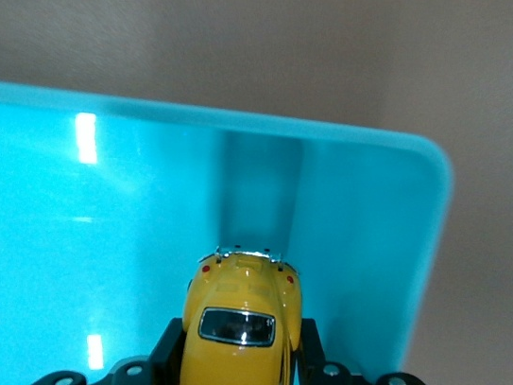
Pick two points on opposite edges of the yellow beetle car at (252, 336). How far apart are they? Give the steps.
Real span ≈ 4.0 cm
Edges: (186, 333), (298, 339)
Apparent span = √((298 - 186)² + (339 - 333)²) = 112 px
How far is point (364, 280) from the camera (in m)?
0.17
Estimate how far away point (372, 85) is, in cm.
17.8
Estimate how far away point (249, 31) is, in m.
0.16
